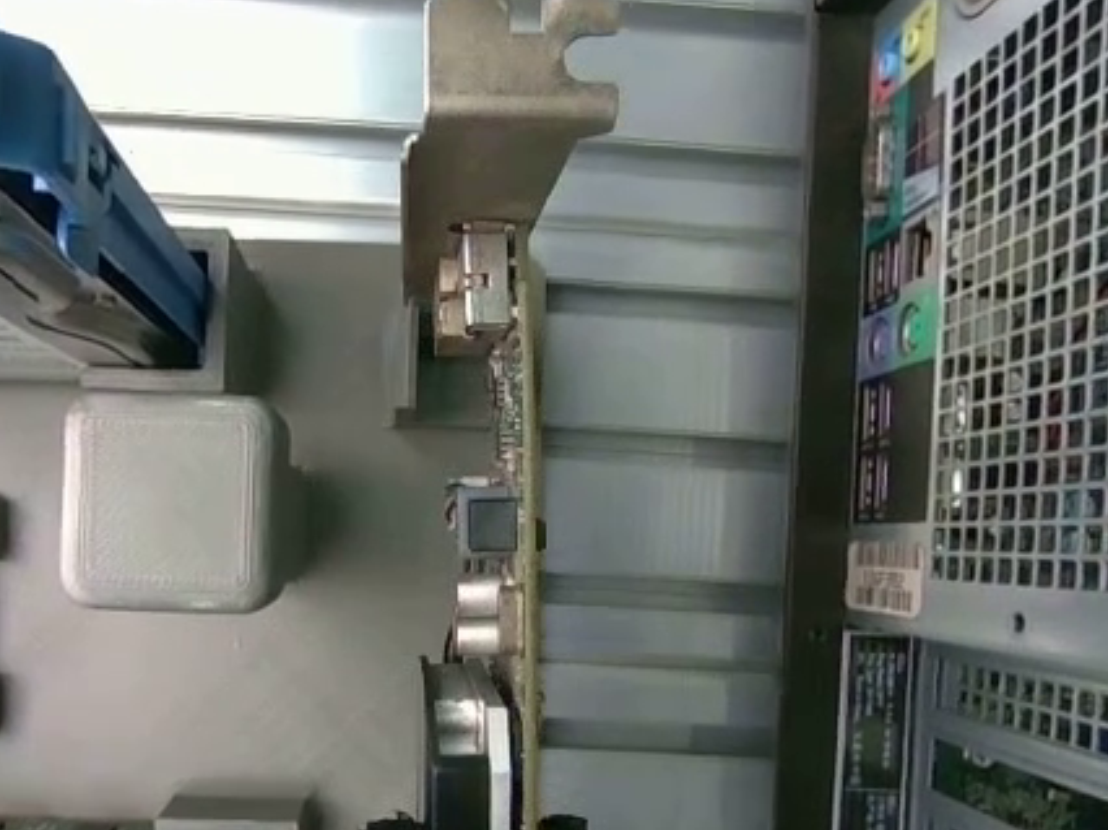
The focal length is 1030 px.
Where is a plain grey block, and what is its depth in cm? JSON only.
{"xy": [175, 503], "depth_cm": 13.3}
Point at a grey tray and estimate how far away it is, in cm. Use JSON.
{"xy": [373, 688], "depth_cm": 27.6}
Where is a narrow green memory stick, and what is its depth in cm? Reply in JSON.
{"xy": [9, 826], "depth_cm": 26.4}
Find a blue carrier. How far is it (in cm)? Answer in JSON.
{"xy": [71, 165], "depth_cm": 13.2}
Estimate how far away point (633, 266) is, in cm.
28.1
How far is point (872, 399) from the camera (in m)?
0.26
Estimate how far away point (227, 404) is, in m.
0.14
